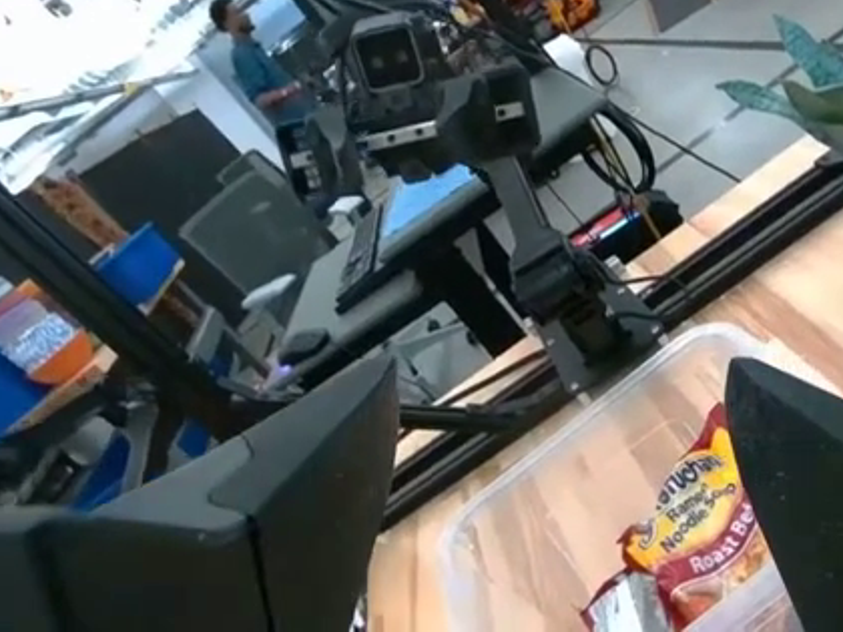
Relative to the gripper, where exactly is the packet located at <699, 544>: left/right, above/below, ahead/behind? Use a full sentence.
Along the gripper's own axes, the packet located at <699, 544> is offset from the fingertips by 10.8 centimetres to the right, 24.2 centimetres down and 22.2 centimetres forward.

